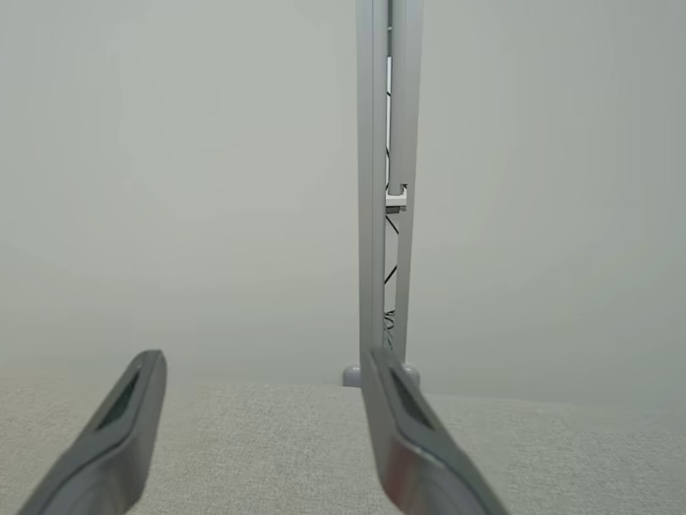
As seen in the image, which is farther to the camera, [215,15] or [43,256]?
[43,256]

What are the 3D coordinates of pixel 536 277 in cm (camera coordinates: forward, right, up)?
(67.8, 24.5, -2.8)

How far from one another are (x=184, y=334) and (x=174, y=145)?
0.965 feet

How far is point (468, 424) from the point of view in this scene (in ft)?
1.28

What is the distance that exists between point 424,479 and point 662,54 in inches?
26.21

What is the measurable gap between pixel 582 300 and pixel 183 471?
55.6cm

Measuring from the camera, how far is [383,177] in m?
0.67

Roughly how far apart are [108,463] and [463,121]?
633mm

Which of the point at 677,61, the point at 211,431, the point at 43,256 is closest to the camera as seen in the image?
the point at 211,431

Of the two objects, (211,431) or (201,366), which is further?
(201,366)

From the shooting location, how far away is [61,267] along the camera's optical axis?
2.469ft

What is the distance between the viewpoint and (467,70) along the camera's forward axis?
631 mm

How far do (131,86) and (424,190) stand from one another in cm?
42.2

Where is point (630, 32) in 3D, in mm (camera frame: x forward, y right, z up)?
(601, 302, 237)

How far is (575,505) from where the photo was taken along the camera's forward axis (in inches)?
11.79

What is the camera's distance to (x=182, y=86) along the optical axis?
0.66 meters

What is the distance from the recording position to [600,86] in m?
0.62

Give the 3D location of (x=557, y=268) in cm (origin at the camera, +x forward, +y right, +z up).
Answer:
(67.1, 26.7, -1.6)

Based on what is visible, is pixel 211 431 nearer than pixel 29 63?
Yes

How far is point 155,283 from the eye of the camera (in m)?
0.74

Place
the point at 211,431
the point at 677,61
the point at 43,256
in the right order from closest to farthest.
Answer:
the point at 211,431
the point at 677,61
the point at 43,256

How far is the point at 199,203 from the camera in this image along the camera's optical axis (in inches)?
27.53

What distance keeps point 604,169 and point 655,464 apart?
38.7 centimetres
